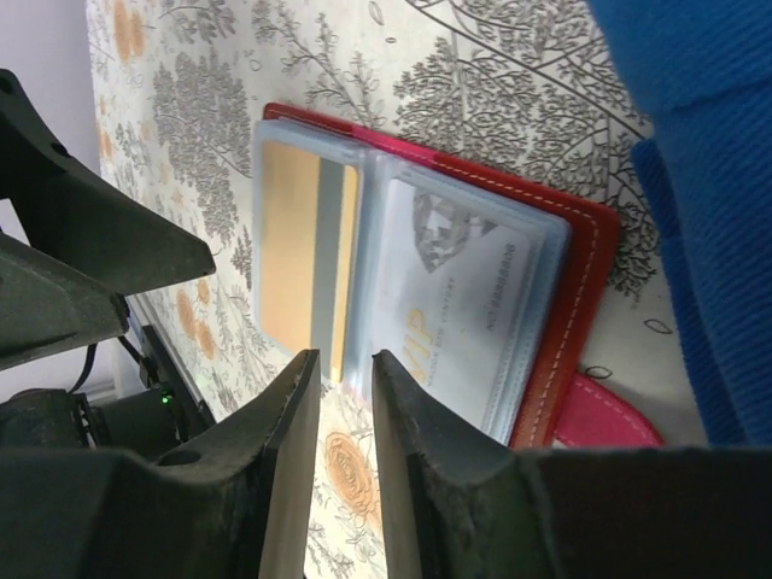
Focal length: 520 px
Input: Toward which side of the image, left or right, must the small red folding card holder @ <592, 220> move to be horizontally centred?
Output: left
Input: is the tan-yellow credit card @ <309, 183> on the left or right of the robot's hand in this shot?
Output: left
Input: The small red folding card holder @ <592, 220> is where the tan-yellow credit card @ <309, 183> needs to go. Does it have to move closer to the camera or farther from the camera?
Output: closer
